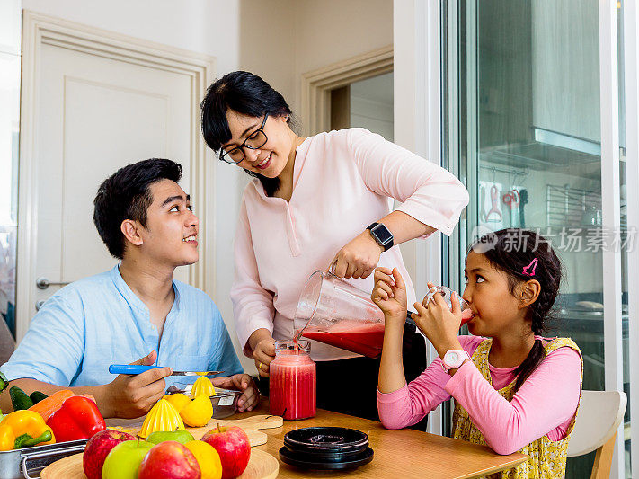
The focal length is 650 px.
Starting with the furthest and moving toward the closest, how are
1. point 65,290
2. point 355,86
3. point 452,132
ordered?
point 355,86 → point 452,132 → point 65,290

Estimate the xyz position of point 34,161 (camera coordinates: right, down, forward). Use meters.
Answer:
(-1.32, -0.36, 2.99)

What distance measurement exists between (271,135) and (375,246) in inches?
16.5

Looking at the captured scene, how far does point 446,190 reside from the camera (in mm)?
1502

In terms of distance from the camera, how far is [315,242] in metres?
1.65

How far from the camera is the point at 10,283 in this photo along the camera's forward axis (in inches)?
113

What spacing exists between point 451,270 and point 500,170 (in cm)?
45

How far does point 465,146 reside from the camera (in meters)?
2.67

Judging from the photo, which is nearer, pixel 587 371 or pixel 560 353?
pixel 560 353

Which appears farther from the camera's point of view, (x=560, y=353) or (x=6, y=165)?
(x=6, y=165)

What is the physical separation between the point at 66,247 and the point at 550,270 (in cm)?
244

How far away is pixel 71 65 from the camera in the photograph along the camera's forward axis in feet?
10.5

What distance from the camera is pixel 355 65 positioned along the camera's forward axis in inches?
141

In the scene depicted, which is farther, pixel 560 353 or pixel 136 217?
pixel 136 217

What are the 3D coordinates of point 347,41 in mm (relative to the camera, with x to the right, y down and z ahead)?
(156, -1111, 3664)

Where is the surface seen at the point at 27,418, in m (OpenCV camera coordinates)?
(-0.48, 0.29, 1.06)

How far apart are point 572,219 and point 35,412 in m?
1.86

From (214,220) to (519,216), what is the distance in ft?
5.73

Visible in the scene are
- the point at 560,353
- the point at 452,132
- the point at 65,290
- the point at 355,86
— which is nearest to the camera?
the point at 560,353

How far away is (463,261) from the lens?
265cm

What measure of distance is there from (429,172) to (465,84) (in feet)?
4.27

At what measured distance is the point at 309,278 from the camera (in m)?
1.56

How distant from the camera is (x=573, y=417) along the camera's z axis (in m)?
1.36
